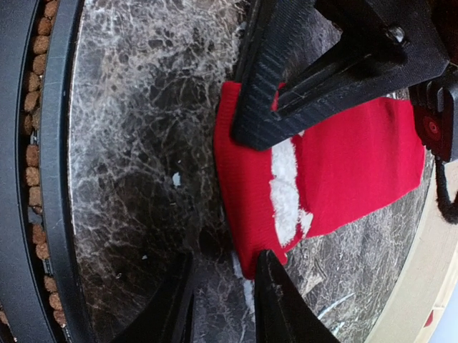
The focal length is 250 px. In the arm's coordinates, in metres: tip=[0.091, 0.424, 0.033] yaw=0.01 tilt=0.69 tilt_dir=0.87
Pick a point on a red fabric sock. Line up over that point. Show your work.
Red fabric sock: at (353, 163)
Going straight down, the gripper lands at: (200, 238)
Gap right in the picture: about 0.096 m
Gap up in the picture: about 0.029 m
Picture right, in the arm's axes = (cos(yaw), sin(yaw)) = (cos(0.01), sin(0.01)) = (1.000, 0.010)
Picture up, in the arm's axes = (-sin(yaw), cos(yaw)) = (-0.010, 1.000)
Move = gap right * picture right + gap up * picture up = 0.096 * (1.000, 0.010) + 0.029 * (-0.010, 1.000) = (0.096, 0.030) m
Target = tip + move = (0.091, 0.424) + (0.096, 0.030) = (0.187, 0.454) m
Distance to move = sqrt(0.096^2 + 0.030^2) = 0.101 m
Already lined up (within 0.02 m)? 0.101 >= 0.02, so no
